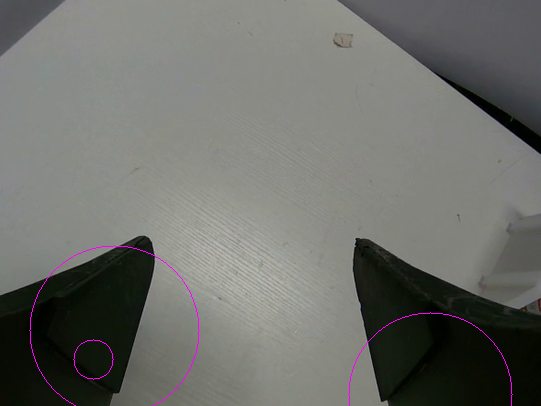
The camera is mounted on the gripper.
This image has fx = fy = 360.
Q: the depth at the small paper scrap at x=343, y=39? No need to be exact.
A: 46 cm
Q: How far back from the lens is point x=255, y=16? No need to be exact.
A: 43 cm
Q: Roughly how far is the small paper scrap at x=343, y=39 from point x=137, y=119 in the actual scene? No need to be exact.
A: 28 cm
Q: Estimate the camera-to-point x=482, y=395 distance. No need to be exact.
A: 6 cm
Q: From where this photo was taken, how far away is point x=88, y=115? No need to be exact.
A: 35 cm
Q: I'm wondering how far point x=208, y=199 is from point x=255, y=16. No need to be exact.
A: 24 cm
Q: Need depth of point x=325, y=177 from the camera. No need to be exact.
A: 40 cm
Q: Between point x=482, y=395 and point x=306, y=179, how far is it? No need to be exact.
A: 34 cm
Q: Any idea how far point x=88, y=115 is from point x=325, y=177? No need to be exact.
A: 25 cm
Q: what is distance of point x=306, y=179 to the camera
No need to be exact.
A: 40 cm
